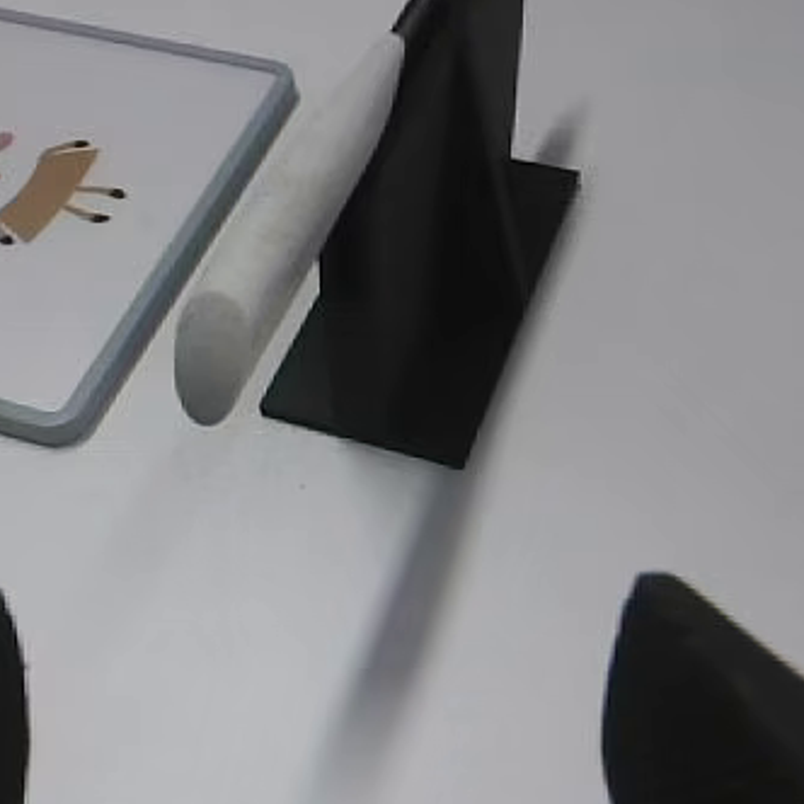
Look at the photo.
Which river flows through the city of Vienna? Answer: The Danube
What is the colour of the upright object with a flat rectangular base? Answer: Black
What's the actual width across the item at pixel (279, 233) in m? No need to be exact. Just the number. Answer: 0.02
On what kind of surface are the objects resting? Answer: A smooth, pale, plain surface
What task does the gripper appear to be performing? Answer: Approaching objects, possibly to grasp one
